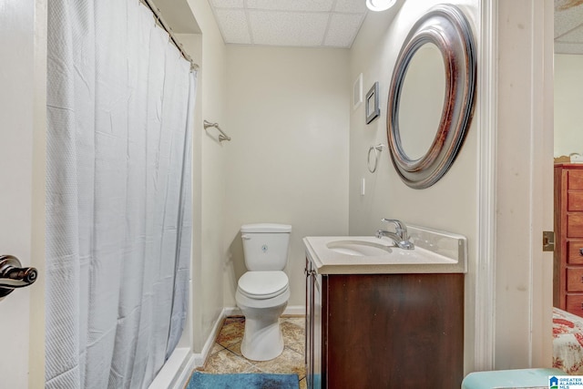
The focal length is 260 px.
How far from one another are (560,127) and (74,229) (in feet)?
10.2

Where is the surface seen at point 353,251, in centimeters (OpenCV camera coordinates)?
(34, 31, 142)

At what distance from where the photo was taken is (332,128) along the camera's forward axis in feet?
7.91

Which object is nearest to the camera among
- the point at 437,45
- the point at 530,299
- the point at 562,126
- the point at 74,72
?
the point at 74,72

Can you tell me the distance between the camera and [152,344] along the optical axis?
1.16 m

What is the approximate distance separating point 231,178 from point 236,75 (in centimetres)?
94

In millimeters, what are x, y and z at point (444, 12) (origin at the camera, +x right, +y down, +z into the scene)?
(594, -709, 1013)

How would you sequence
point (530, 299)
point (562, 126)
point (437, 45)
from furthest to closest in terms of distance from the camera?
point (562, 126)
point (437, 45)
point (530, 299)

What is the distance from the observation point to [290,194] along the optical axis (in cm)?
238

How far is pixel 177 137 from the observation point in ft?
4.36

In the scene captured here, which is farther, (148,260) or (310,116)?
(310,116)

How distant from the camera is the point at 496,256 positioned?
0.83 metres

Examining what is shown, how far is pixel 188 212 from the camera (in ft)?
4.74

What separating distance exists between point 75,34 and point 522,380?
1516 mm

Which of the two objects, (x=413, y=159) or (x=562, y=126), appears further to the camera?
(x=562, y=126)

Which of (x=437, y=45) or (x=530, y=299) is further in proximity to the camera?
(x=437, y=45)

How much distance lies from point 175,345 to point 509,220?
1611 mm

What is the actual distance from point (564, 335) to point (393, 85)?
1342 mm

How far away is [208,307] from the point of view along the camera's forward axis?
1819mm

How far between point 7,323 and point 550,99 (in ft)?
4.76

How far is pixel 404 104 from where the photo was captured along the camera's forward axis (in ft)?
4.33

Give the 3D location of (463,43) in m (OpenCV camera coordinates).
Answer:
(0.60, -0.53, 0.92)

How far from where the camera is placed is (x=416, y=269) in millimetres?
903
